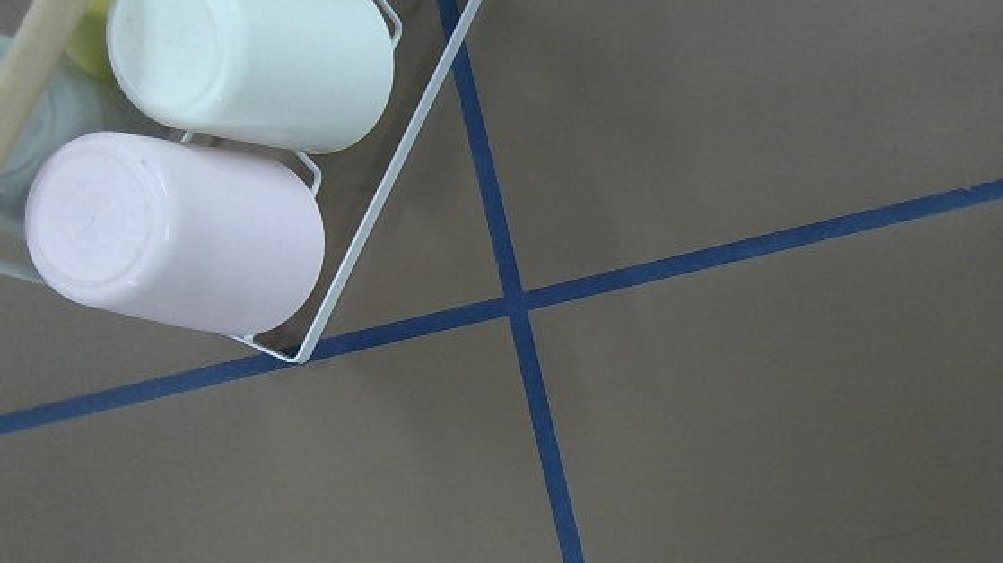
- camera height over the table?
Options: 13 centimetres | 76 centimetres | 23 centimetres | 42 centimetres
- 42 centimetres
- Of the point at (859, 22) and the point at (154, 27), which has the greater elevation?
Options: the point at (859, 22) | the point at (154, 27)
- the point at (154, 27)
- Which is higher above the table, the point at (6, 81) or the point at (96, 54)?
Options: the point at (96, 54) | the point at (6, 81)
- the point at (6, 81)
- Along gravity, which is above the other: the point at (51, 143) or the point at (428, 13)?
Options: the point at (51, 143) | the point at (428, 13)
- the point at (51, 143)
